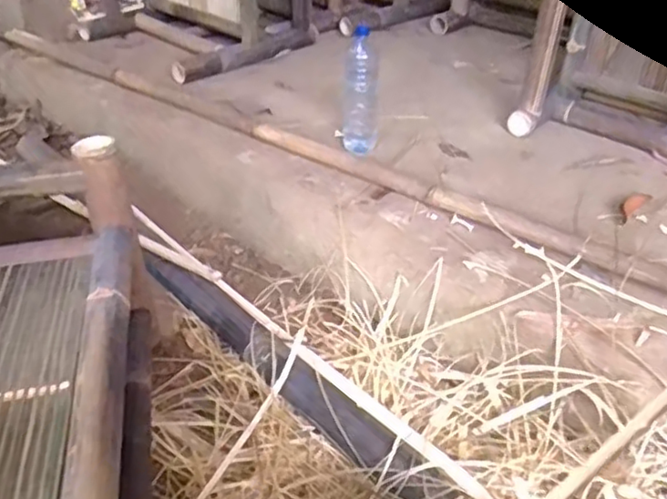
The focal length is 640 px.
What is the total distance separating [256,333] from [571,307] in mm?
600

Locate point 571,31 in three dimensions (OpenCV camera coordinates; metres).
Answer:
(0.665, -0.609, 1.774)

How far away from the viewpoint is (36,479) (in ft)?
2.33

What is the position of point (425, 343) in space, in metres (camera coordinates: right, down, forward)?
(0.184, 0.189, 1.274)

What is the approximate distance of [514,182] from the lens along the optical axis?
4.947 ft

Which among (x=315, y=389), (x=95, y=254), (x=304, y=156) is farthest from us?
(x=304, y=156)

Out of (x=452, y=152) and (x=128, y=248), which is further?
(x=452, y=152)

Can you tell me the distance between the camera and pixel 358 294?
1368 mm

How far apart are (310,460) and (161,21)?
199.1 centimetres

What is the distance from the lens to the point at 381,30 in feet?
8.10

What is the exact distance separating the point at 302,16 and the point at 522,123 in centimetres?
93.6

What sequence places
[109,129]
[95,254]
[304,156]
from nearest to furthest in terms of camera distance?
[95,254]
[304,156]
[109,129]

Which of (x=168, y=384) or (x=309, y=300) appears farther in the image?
(x=309, y=300)

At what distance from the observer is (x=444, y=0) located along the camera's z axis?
2584mm

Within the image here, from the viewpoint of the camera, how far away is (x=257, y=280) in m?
1.50

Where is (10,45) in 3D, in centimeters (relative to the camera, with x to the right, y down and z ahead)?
(-113.9, -71.8, 224.1)

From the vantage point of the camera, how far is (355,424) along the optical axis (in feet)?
3.65

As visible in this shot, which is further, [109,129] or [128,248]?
[109,129]

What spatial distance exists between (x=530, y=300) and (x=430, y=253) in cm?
22.6

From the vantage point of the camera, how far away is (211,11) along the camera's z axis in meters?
2.32

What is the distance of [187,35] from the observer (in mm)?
2387

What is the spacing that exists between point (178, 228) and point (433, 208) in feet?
2.15

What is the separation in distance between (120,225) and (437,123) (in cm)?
99.0
